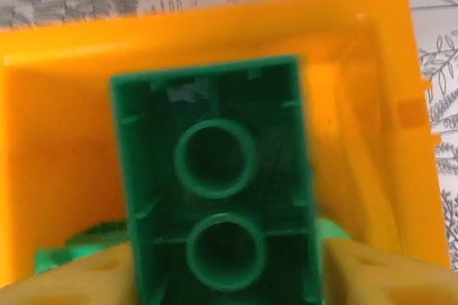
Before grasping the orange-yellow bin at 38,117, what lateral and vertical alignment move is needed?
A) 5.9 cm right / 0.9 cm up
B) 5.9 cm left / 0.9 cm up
B) 5.9 cm left / 0.9 cm up
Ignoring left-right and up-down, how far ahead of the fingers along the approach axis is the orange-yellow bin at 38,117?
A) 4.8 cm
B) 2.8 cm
A) 4.8 cm
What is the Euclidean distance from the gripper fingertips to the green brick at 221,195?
2.1 cm.
